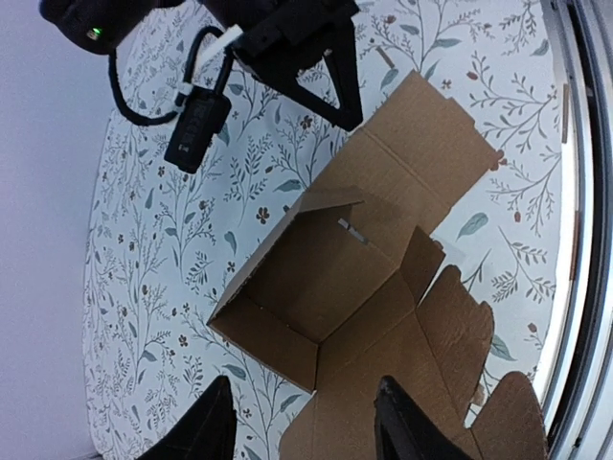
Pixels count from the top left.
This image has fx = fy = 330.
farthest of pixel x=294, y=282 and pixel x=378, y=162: pixel x=294, y=282
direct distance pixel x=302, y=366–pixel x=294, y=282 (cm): 7.2
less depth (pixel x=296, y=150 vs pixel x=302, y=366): pixel x=302, y=366
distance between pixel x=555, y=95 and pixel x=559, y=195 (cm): 8.7
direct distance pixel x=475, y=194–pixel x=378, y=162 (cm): 8.4
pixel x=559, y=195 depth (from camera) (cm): 20.1
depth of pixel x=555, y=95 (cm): 20.4
